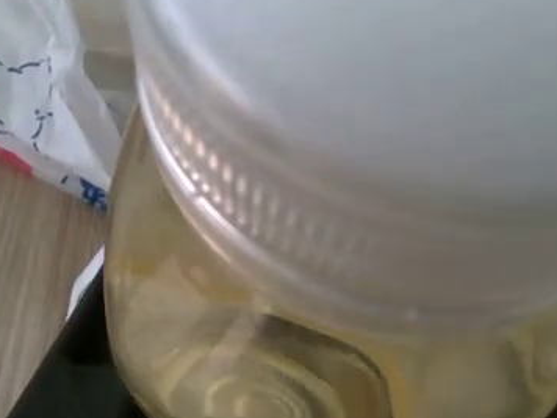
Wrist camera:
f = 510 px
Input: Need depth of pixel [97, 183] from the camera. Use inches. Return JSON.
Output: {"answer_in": 9.4}
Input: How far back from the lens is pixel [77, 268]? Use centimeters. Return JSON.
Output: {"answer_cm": 24.6}
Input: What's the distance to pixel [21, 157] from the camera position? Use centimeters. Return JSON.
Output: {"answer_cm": 25.6}
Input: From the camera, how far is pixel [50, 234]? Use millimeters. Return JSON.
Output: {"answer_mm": 250}
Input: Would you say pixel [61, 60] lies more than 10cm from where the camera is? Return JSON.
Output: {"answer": true}
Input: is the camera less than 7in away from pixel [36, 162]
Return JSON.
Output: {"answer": false}
